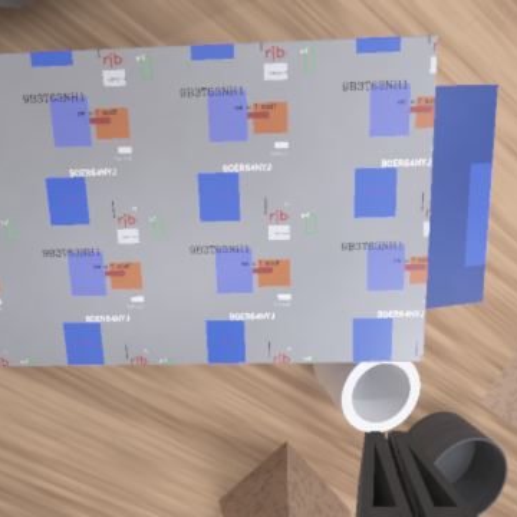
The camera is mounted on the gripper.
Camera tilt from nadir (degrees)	20
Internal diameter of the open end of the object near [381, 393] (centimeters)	3.1
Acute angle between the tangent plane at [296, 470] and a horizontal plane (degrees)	69
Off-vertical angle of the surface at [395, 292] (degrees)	73
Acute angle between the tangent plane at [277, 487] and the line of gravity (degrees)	0
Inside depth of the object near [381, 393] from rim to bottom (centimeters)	3.5
